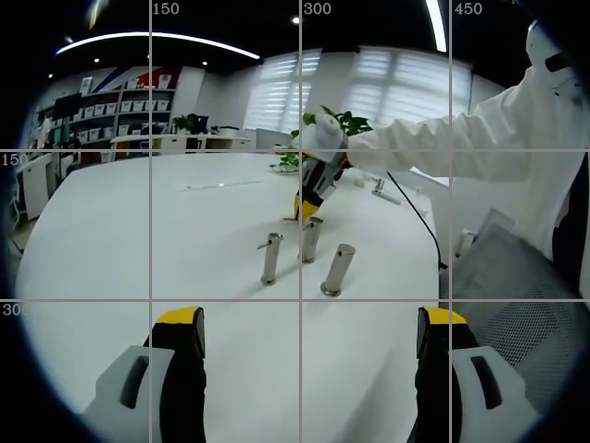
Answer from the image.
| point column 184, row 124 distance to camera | 2394 mm |
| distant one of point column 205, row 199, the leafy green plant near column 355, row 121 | the leafy green plant near column 355, row 121 |
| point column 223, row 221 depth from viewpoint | 329 mm |
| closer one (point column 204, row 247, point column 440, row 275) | point column 204, row 247 |
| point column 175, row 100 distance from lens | 3220 mm |
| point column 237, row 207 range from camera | 392 mm |
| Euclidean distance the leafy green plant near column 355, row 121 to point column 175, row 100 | 4964 mm |
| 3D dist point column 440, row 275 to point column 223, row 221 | 446 mm |
